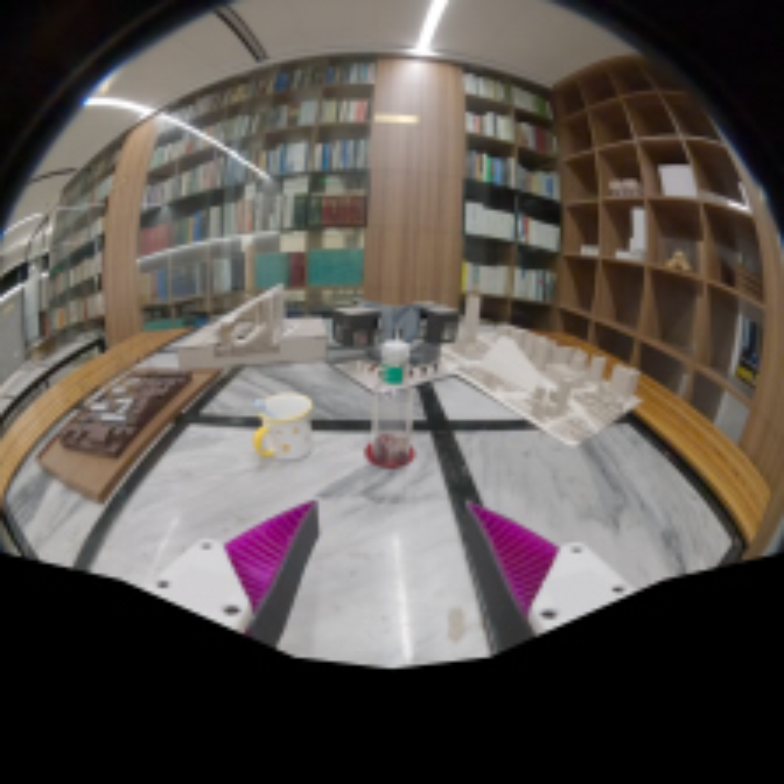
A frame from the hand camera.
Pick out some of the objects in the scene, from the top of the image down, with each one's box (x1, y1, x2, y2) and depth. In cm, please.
- wooden bookshelf: [462, 66, 560, 329], 192.6 cm
- white architectural model: [178, 287, 326, 368], 94.8 cm
- white architectural model: [444, 326, 640, 444], 68.3 cm
- clear glass bottle: [368, 340, 413, 469], 46.0 cm
- white mug: [256, 392, 312, 458], 48.3 cm

